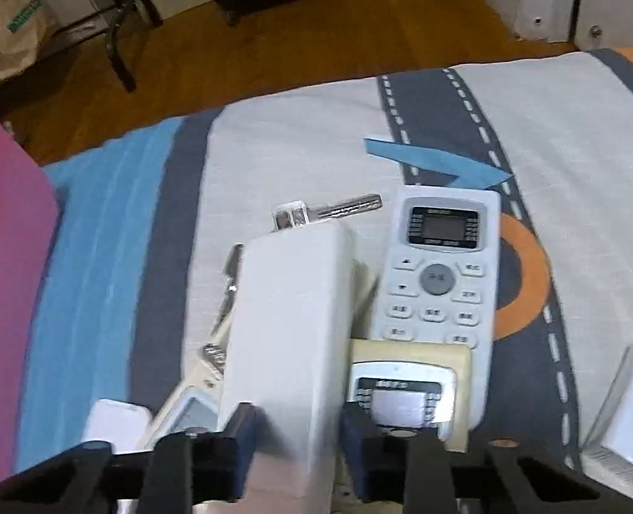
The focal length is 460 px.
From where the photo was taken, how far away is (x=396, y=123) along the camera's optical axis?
0.908ft

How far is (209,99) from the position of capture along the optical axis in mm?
1069

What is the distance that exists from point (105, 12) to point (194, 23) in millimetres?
361

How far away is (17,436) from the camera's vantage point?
0.214 meters

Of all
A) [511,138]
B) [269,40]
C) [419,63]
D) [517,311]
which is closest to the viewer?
[517,311]

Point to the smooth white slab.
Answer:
[286, 326]

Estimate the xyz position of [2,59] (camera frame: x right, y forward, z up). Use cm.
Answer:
(-92.4, 106.6, 63.1)

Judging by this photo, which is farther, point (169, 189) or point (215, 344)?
point (169, 189)

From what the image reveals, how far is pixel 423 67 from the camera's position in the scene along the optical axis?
985mm

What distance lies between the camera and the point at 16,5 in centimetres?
105.1

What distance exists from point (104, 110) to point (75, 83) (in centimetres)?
29.2

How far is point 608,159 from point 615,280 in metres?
0.082

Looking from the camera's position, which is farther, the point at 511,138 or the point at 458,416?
the point at 511,138

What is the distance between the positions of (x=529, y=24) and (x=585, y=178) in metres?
0.980

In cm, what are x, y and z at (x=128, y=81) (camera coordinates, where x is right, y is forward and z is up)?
(-51.6, 116.1, 50.6)

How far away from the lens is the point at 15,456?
208 mm

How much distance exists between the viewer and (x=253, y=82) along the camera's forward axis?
1.070 metres

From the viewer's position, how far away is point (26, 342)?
24.4 centimetres
